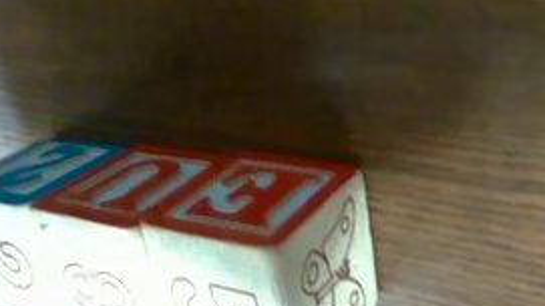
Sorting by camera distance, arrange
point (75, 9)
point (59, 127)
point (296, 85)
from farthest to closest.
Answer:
point (59, 127) > point (75, 9) > point (296, 85)

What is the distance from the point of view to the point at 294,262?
11.0 cm

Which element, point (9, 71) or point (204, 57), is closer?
point (204, 57)

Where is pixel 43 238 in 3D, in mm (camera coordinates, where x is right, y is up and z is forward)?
(-44, -17, 138)

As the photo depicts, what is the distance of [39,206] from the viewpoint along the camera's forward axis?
0.451 ft

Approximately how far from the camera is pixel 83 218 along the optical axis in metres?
0.13

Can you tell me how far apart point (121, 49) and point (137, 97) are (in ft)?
0.04

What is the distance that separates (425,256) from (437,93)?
0.04 meters

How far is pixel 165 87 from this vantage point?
0.15 m

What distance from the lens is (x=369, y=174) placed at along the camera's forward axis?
0.13 metres

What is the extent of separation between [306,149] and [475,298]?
4.5 cm

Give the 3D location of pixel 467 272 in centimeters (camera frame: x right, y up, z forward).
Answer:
(3.8, -2.3, 12.3)

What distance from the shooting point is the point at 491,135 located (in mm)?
109

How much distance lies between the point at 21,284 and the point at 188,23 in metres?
0.07

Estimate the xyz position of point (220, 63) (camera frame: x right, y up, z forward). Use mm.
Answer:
(-10, 19, 138)

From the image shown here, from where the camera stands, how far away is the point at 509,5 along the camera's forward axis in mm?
98

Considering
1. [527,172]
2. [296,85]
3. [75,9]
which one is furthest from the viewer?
[75,9]

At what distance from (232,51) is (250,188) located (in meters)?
0.03

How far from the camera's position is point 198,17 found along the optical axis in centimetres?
13.6

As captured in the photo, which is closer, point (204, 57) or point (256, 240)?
point (256, 240)

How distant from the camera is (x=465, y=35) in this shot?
4.10 inches

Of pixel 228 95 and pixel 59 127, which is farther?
pixel 59 127

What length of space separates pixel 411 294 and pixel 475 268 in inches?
0.67
